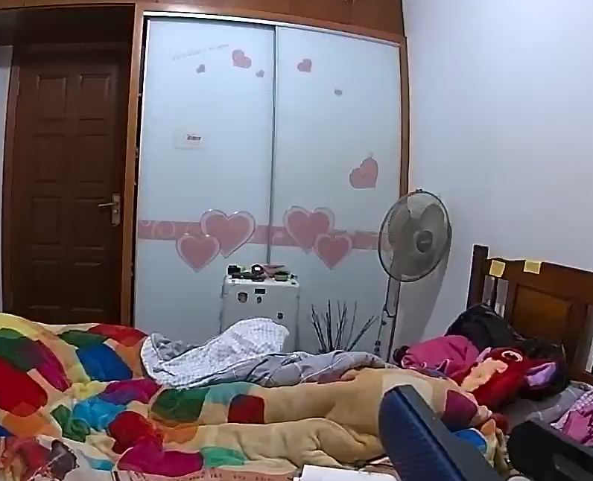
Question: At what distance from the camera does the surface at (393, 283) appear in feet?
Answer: It's about 7.4 feet away.

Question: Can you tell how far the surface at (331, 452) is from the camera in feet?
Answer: About 2.8 feet from the camera.

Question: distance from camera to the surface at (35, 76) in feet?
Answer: I'd estimate 8.2 feet.

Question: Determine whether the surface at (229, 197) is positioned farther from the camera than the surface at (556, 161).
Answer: Yes

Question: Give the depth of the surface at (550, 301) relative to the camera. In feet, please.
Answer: That's 4.7 feet.

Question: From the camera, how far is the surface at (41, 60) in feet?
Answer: 8.2 feet or so.

